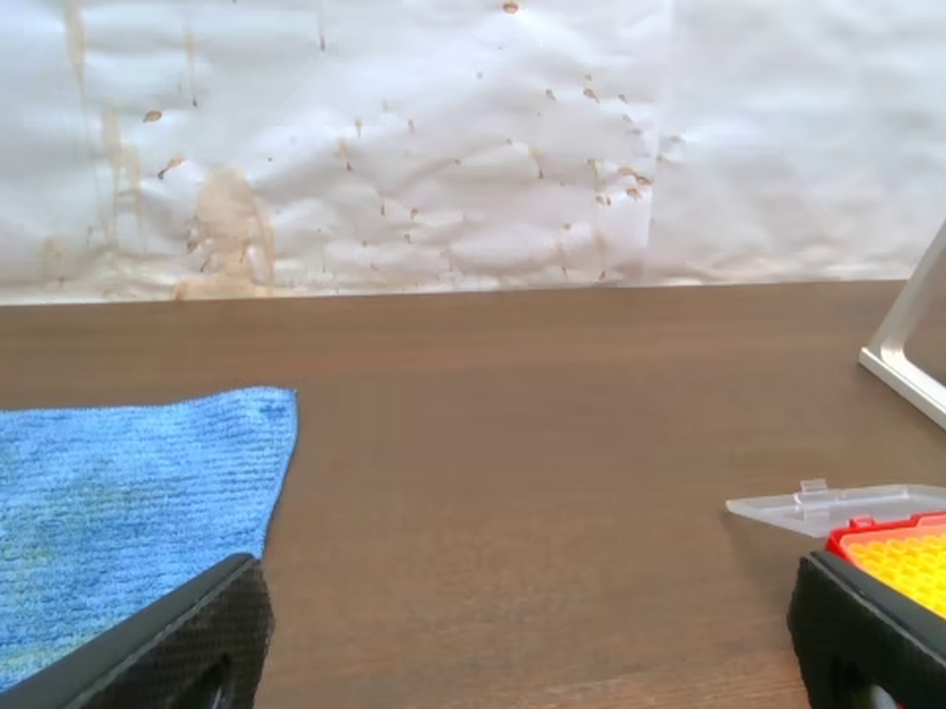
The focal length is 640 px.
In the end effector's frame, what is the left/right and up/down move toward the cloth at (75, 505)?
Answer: Left 9.8in; down 5.9in
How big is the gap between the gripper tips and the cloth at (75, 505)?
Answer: Around 13.6in
